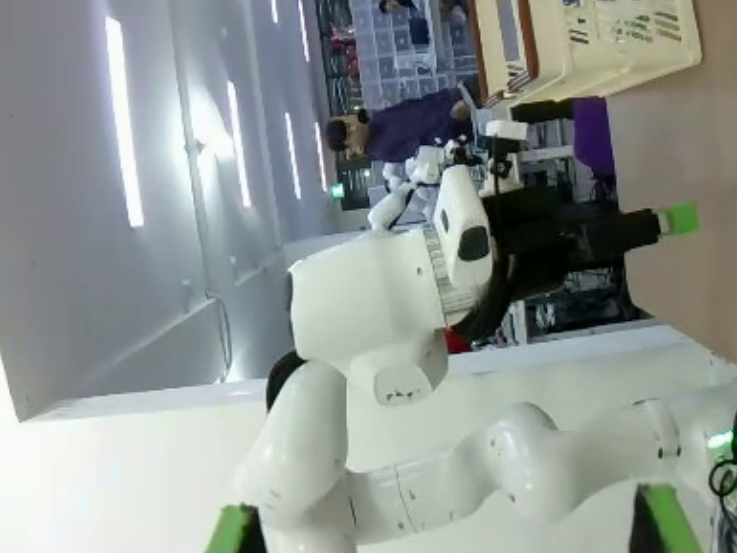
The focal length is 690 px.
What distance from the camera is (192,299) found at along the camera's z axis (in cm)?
389.5

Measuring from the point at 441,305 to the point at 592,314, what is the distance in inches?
134.06

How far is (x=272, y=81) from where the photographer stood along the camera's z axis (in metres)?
6.053

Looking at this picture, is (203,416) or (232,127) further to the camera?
(232,127)

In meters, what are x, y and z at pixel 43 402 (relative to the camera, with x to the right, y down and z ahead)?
(-1.160, 0.444, 2.237)

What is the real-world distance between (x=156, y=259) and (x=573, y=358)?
230.9 cm

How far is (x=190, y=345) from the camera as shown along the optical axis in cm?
374.2

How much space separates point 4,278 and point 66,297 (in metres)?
0.412

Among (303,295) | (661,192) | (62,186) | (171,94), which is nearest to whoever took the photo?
(303,295)

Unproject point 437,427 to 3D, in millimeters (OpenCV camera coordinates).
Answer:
(196, 432, 1928)

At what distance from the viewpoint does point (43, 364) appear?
227.1 cm

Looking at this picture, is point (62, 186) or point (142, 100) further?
point (142, 100)

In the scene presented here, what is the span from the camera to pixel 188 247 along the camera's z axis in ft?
13.006

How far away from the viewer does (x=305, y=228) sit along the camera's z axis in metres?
6.495

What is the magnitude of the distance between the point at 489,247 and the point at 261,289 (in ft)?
15.823

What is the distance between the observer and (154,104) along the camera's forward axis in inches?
143.44

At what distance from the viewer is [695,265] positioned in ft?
2.639

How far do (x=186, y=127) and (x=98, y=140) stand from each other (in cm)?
120.9

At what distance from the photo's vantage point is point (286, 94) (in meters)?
6.322

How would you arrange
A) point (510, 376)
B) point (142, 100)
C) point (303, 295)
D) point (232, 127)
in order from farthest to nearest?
point (232, 127)
point (142, 100)
point (510, 376)
point (303, 295)

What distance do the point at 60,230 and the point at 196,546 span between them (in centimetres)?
132.1

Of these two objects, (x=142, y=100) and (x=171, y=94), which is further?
(x=171, y=94)

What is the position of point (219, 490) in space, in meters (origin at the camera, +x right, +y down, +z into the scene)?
(-0.462, 0.657, 2.014)
